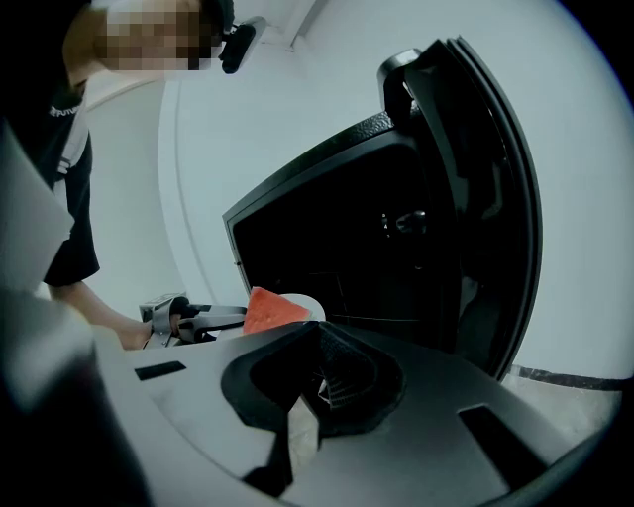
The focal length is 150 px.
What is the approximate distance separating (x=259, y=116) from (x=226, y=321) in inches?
36.03

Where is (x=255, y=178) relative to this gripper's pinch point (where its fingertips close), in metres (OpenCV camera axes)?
(-0.308, -0.406, 0.556)

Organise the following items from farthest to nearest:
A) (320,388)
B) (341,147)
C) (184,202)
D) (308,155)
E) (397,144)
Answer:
(184,202) → (320,388) → (308,155) → (341,147) → (397,144)

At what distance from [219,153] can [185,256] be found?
0.509 meters

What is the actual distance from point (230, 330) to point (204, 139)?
874 mm

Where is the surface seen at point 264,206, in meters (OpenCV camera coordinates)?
(-0.080, -0.065, 0.208)

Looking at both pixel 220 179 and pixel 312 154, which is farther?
pixel 220 179

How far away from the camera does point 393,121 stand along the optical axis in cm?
9.2

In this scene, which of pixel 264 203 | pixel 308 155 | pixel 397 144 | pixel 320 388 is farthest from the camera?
pixel 320 388

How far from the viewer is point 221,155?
57.8 centimetres

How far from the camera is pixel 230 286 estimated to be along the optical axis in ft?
2.007

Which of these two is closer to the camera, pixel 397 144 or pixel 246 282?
pixel 397 144

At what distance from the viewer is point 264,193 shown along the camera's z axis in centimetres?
19.9

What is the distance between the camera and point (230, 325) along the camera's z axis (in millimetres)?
178

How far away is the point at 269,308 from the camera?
0.517 feet

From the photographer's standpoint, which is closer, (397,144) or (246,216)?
(397,144)

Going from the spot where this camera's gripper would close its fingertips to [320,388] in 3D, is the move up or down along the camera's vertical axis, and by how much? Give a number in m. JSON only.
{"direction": "down", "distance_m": 0.386}

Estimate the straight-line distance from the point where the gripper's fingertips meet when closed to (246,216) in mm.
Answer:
212

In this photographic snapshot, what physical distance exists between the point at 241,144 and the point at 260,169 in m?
0.179

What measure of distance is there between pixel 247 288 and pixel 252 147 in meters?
0.728

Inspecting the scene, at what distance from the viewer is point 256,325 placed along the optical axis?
0.153m

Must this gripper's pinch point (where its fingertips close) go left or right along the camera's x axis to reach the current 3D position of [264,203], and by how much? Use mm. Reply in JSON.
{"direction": "left", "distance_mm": 73}

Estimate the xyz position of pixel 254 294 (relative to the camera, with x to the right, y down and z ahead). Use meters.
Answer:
(-0.071, 0.048, 0.152)

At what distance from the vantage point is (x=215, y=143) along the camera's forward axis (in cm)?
55.7

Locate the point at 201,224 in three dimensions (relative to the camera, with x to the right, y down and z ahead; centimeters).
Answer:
(-51.7, -11.5, 55.3)

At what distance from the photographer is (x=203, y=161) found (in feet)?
1.770

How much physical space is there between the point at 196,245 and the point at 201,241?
0.092ft
